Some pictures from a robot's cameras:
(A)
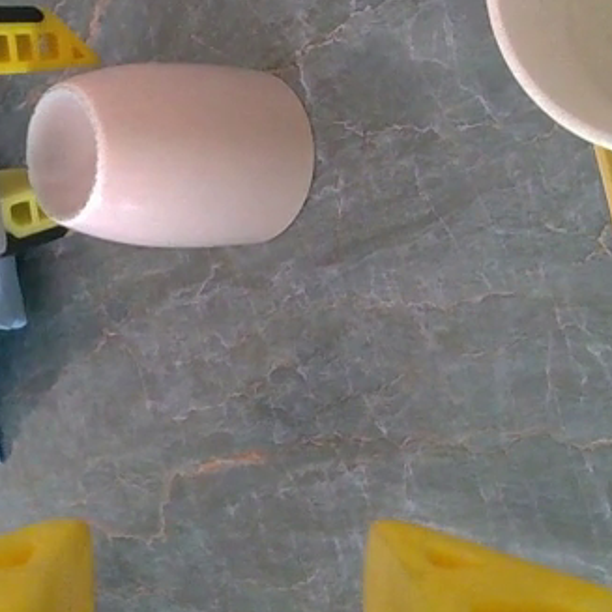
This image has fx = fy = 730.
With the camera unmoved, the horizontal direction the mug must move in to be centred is right.
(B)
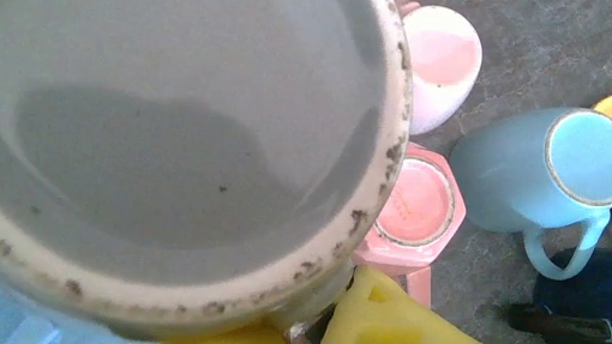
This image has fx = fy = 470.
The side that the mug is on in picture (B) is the right.
